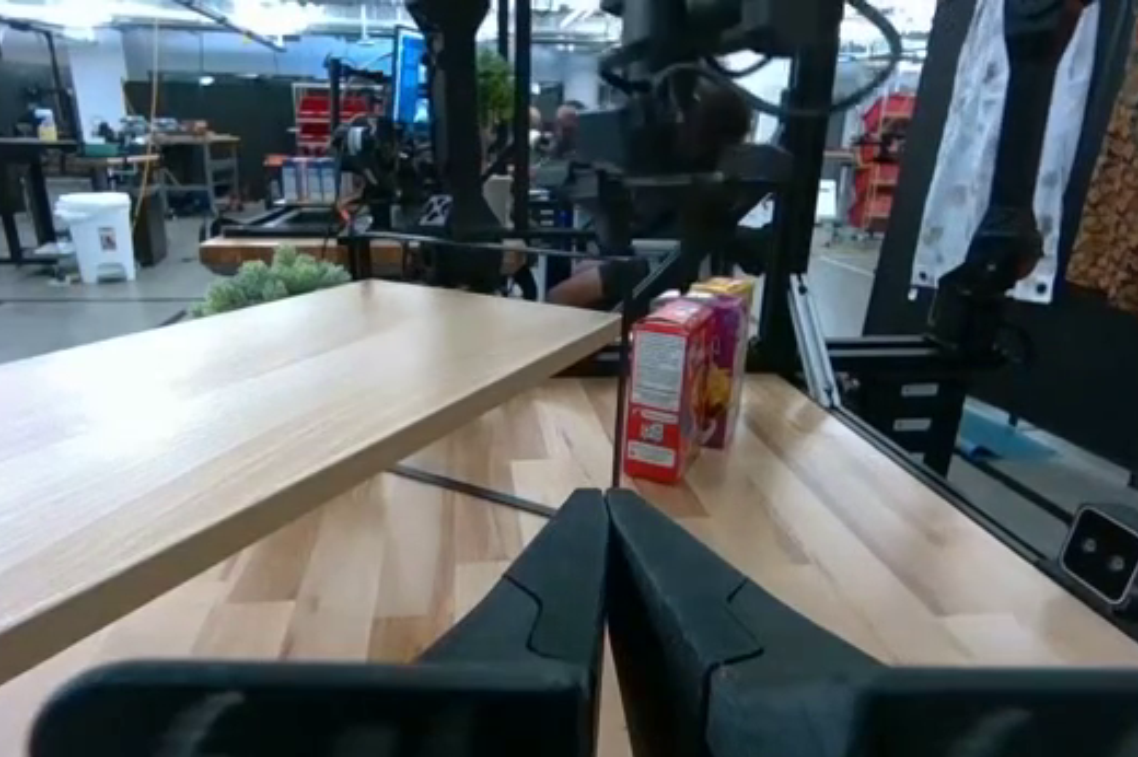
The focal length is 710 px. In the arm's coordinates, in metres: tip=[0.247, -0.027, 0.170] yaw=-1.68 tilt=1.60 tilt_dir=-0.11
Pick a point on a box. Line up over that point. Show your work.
Box: at (664, 423)
Spot straight below the gripper: (602, 745)
Error right in the image ≈ 0.076 m
Error up in the image ≈ 0.398 m
Image right, in the arm's axes = (cos(yaw), sin(yaw)) = (cos(-1.68), sin(-1.68)) = (-0.109, -0.994)
Image up, in the arm's axes = (-sin(yaw), cos(yaw)) = (0.994, -0.109)
Move = error right × image right + error up × image up = 0.076 × (-0.109, -0.994) + 0.398 × (0.994, -0.109) = (0.387, -0.119) m
New position = tip + move = (0.247, -0.027) + (0.387, -0.119) = (0.634, -0.146) m
Length of the move = √(0.387² + (-0.119)²) = 0.405 m
Lined up before the move (within 0.02 m)? 0.405 ≥ 0.02, so no
